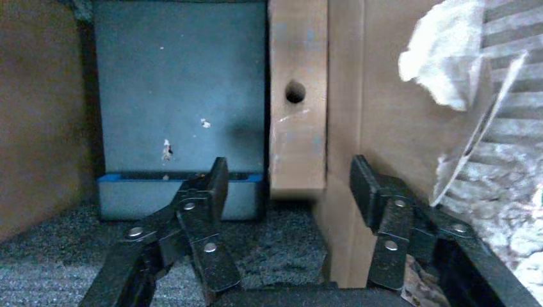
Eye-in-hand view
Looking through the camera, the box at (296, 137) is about 0.240m away.
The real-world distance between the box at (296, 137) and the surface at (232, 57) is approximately 0.103m.
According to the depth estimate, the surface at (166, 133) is 0.281m from the camera.
